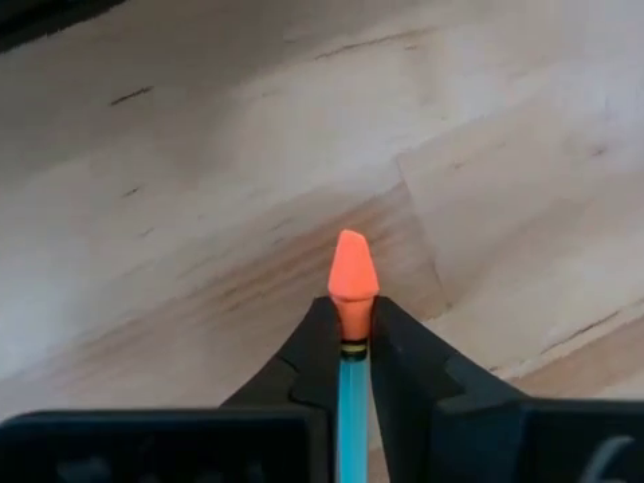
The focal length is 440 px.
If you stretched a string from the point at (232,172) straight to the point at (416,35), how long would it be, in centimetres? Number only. 5.7
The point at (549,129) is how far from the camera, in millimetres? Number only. 120
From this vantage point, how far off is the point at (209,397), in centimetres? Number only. 11.7
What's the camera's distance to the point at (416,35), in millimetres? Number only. 109
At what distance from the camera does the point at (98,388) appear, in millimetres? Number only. 112
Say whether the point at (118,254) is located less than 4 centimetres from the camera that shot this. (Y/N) N.
